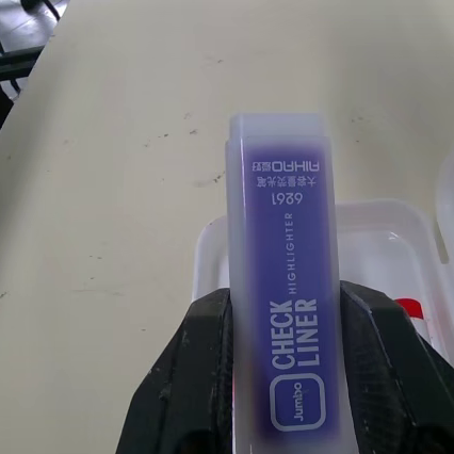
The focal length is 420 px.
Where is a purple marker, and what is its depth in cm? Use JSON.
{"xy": [293, 447], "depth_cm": 8.6}
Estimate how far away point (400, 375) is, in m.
0.064
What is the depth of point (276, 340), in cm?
8.7
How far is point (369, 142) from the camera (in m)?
0.216
